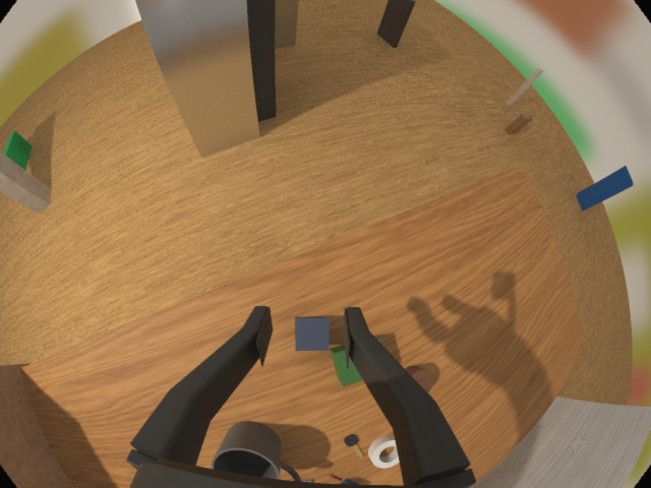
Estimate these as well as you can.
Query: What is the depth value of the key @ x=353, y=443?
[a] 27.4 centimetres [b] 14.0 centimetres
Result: a
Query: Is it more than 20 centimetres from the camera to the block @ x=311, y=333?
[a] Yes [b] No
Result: a
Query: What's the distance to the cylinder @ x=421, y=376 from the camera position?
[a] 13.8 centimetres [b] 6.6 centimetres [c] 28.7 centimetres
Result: c
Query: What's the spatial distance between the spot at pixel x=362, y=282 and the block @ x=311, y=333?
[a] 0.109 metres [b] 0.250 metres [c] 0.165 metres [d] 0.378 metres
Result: a
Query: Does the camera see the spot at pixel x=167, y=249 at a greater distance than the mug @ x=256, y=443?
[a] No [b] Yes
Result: b
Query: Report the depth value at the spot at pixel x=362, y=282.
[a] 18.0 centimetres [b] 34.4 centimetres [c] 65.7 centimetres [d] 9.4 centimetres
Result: b
